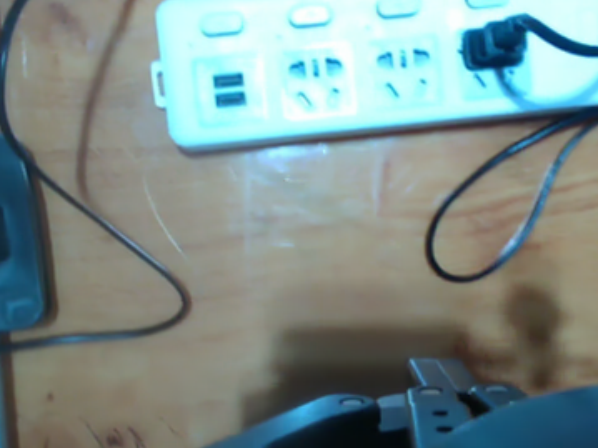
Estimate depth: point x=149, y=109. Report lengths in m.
about 0.386 m
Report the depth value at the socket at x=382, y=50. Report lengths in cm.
about 35.4 cm
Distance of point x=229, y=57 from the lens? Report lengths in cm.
about 35.5 cm
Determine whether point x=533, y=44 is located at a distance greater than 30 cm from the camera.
yes
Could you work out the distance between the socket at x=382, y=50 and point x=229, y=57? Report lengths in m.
about 0.073 m
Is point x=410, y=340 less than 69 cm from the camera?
yes
